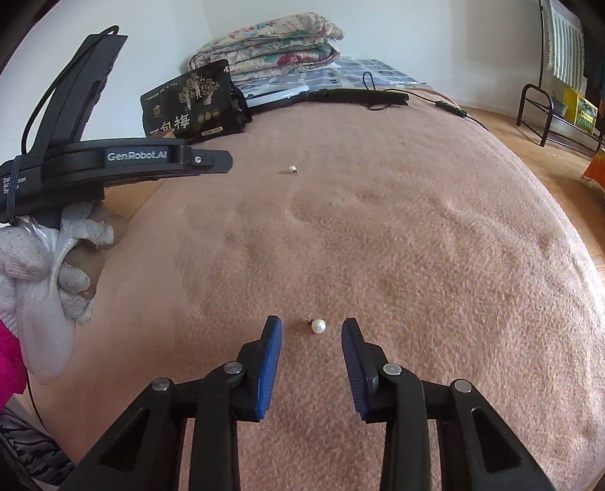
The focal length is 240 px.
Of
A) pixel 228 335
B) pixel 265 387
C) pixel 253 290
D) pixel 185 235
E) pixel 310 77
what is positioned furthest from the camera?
pixel 310 77

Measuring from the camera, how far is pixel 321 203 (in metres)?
0.221

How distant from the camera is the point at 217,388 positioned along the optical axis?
0.064m

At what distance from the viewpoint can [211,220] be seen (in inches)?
9.30

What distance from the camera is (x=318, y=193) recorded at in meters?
0.231

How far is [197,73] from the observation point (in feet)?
1.112

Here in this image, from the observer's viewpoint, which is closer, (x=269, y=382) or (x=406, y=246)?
(x=269, y=382)

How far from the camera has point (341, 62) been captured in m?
1.107

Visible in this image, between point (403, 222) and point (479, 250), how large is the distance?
70 mm

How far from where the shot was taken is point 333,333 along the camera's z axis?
14.2cm

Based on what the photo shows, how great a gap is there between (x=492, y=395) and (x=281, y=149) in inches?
13.63

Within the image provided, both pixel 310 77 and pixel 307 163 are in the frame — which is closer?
pixel 307 163

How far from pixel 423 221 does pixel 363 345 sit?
139 mm

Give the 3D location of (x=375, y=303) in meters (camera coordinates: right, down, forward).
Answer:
(0.048, 0.038, 0.149)

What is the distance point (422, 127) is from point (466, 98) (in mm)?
1696

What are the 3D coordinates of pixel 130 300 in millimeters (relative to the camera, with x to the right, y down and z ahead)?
(-167, 50, 187)

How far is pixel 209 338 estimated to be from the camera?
0.152m

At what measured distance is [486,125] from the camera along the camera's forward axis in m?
1.057

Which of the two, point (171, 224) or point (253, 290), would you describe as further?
point (171, 224)

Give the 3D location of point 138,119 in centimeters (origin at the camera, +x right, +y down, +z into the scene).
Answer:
(-62.7, -49.2, 67.1)

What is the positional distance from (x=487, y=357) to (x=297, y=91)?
1.888 ft

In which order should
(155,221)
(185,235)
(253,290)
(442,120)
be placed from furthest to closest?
(442,120) → (155,221) → (185,235) → (253,290)

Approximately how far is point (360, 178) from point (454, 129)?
0.234m
